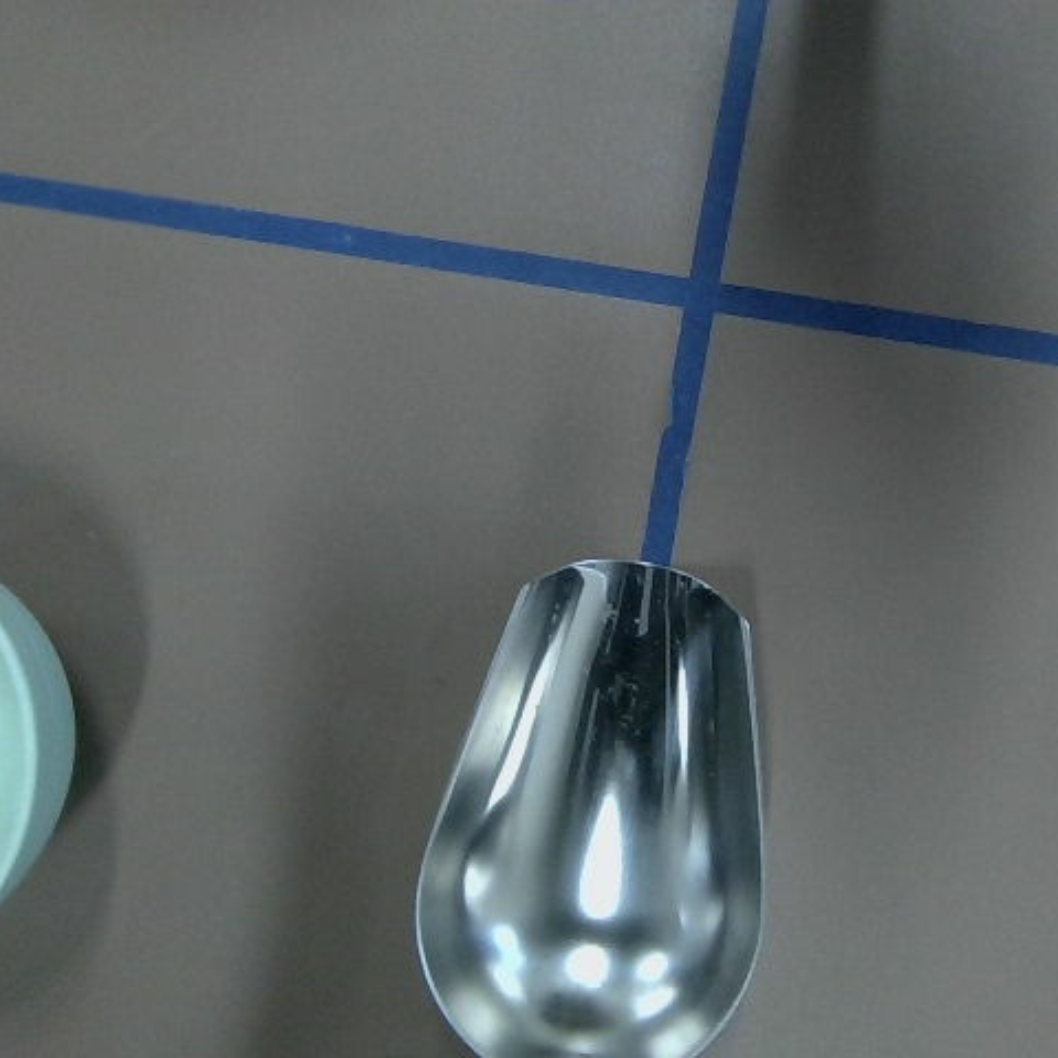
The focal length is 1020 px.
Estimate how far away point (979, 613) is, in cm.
32.7
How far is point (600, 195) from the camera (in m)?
0.34
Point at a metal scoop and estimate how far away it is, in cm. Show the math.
Pixel: (589, 902)
Edges: (441, 808), (759, 808)
Size in the image = 759 - 441 = 318 px
Real size ~ 9.5 cm
Depth = focal length * real size / size in the image = 1020 * 9.5 / 318 = 30.5 cm
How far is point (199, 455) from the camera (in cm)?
33.8
